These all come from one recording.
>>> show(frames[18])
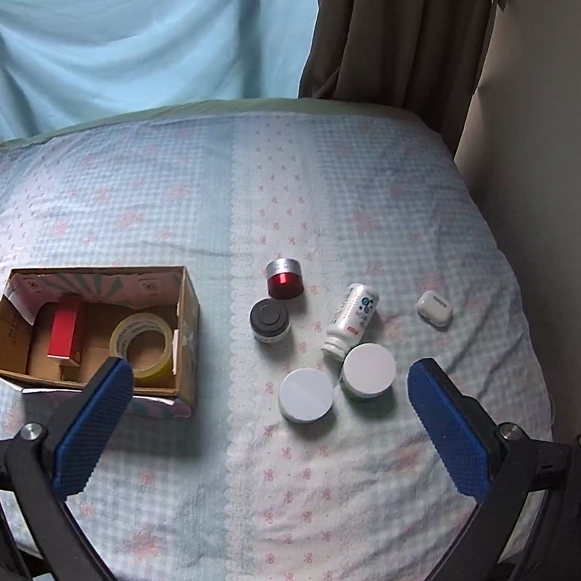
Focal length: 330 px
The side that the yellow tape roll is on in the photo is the left.
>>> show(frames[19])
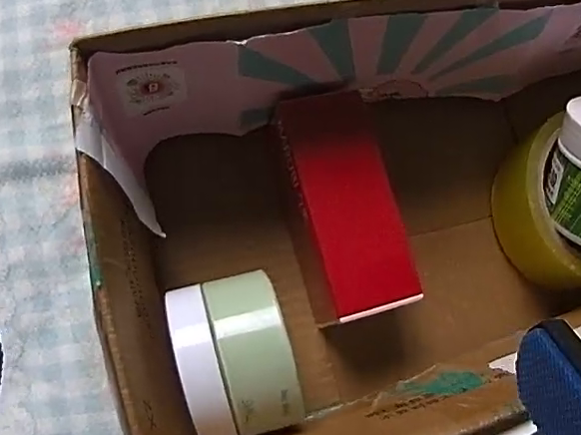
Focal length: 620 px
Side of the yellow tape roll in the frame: right.
